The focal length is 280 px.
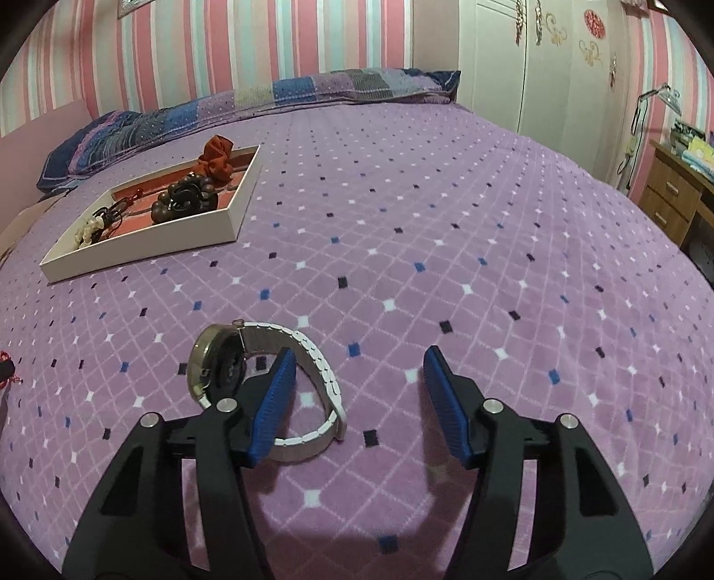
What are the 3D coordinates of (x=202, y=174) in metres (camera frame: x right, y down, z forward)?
(-0.225, -0.162, 0.337)

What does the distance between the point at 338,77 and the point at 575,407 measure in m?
1.261

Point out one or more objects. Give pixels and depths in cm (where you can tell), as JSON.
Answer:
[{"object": "wooden dresser", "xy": [678, 192]}, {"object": "white-strapped wristwatch", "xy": [321, 366], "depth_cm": 11.7}]

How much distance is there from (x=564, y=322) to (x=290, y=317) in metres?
0.180

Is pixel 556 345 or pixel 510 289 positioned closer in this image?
pixel 556 345

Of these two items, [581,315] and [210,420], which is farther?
[581,315]

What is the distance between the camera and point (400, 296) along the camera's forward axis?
169 mm

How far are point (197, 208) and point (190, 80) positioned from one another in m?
1.688

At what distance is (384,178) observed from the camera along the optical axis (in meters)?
0.323

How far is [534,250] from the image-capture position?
0.204 metres

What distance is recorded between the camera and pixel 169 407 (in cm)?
11.6

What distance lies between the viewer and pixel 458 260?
19.4 cm

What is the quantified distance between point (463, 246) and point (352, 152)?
287mm

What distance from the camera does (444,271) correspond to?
184 millimetres

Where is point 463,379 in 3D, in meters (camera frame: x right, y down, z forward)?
(0.038, 0.034, 0.089)

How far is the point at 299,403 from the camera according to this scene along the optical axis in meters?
0.121

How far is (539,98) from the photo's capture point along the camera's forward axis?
96.9 cm

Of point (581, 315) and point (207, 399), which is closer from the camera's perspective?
point (207, 399)
